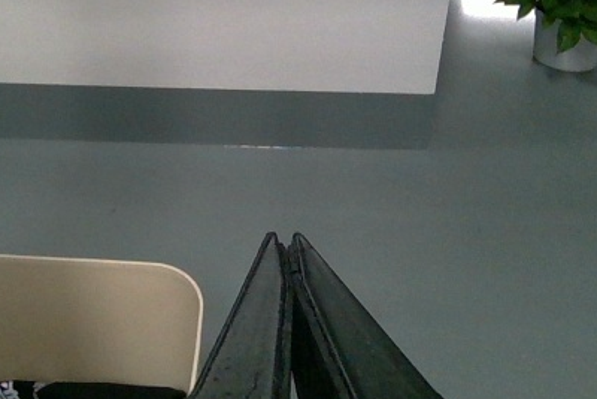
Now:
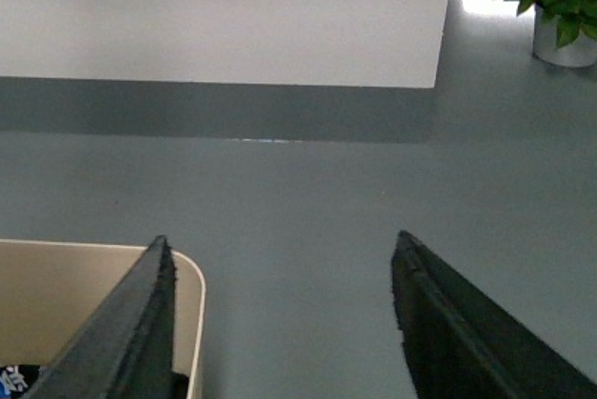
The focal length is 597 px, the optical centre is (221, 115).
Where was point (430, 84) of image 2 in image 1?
[431, 90]
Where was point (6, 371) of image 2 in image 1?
[0, 387]
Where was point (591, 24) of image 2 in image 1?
[592, 28]
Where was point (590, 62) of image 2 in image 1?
[591, 66]
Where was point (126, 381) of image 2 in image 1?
on the gripper
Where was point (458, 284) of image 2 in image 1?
on the gripper
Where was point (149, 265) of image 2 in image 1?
on the gripper
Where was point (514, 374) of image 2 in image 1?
on the gripper
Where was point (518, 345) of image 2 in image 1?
on the gripper
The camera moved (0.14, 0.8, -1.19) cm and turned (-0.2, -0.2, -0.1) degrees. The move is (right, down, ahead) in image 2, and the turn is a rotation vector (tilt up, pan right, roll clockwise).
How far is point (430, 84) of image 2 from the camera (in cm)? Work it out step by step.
Same point in image 1: (431, 90)
Lens distortion: small
Corrected for the turn = (431, 90) rotated by (0.2, 0.2, 0.1) degrees = (433, 88)
Disparity in y = 88 - 84 = 4 px, too small to triangulate
Depth by eye ~ 99.2 cm
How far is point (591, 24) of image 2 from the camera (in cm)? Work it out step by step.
Same point in image 1: (592, 28)
Lens distortion: small
Corrected for the turn = (592, 28) rotated by (0.2, 0.2, 0.1) degrees = (595, 26)
Disparity in x = 595 - 591 = 4 px, too small to triangulate
Depth by eye ~ 117.9 cm
